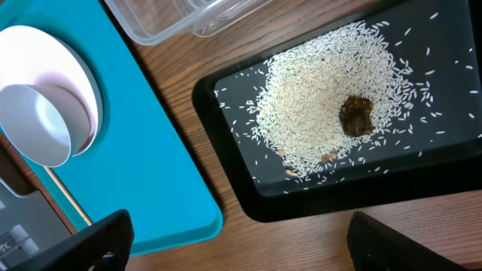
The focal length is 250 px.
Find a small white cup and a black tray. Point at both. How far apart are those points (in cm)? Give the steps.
Small white cup: pixel (44, 119), depth: about 37.6 cm
Black tray: pixel (435, 174), depth: about 25.4 cm
Gap in the image plane: about 51.4 cm
Depth gap = 37.6 - 25.4 = 12.2 cm
Distance = sqrt(gap in the image plane^2 + depth gap^2) = sqrt(51.4^2 + 12.2^2) = 52.8 cm
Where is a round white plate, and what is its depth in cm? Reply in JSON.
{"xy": [39, 60], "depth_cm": 34.1}
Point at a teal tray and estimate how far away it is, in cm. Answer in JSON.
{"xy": [134, 174], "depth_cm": 38.0}
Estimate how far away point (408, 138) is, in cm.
25.5
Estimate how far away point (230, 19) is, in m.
0.256
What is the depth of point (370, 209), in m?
0.298
